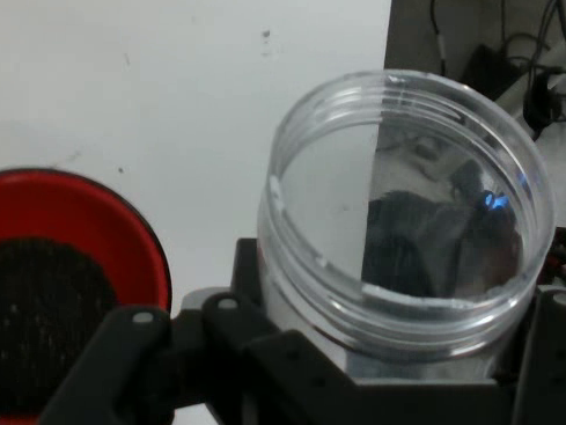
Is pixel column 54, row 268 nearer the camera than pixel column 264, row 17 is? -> yes
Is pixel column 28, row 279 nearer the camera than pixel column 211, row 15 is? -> yes
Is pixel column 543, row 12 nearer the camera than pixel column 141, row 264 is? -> no
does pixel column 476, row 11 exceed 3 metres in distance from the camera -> no
